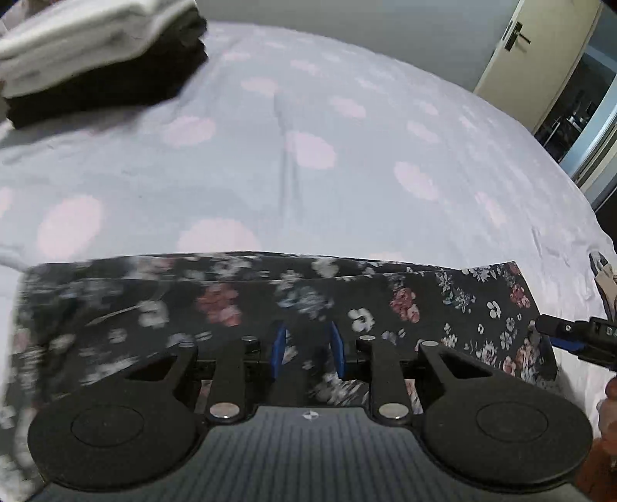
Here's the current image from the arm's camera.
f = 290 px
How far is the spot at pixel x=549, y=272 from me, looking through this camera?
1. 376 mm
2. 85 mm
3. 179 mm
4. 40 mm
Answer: 1
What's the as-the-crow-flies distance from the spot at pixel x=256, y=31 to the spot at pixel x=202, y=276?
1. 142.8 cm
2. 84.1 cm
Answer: 2
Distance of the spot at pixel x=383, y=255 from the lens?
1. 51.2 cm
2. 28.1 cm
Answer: 2
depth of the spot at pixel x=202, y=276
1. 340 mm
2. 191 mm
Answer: 2
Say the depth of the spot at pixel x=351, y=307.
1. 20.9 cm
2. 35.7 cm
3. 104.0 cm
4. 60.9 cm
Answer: 1
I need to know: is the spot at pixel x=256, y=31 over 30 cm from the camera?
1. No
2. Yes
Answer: 2
